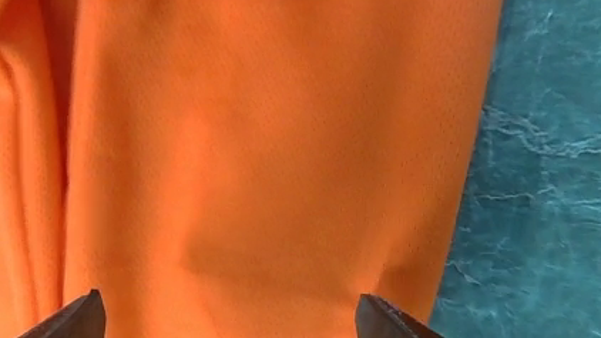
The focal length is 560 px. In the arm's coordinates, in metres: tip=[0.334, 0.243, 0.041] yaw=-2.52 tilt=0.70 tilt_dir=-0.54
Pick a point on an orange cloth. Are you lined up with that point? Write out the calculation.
Orange cloth: pixel (190, 101)
Spot straight below the gripper: (252, 284)
Error right in the picture ≈ -0.017 m
Error up in the picture ≈ 0.054 m
Picture right, in the arm's axes = (cos(yaw), sin(yaw)) = (cos(-2.52), sin(-2.52)) = (-0.813, -0.582)
Picture up, in the arm's axes = (-sin(yaw), cos(yaw)) = (0.582, -0.813)
Move = error right · picture right + error up · picture up = -0.017 · (-0.813, -0.582) + 0.054 · (0.582, -0.813) = (0.045, -0.034) m
New position = tip + move = (0.334, 0.243) + (0.045, -0.034) = (0.379, 0.209) m
Distance to move = √(0.045² + (-0.034)²) = 0.056 m
Lined up (within 0.02 m)? 0.056 ≥ 0.02, so no
